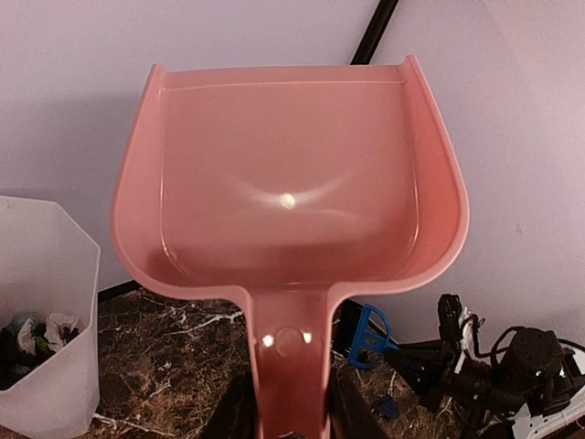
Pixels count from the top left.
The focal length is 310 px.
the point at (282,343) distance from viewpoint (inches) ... 3.5
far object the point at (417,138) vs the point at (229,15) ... point at (229,15)
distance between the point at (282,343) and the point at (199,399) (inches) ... 18.0
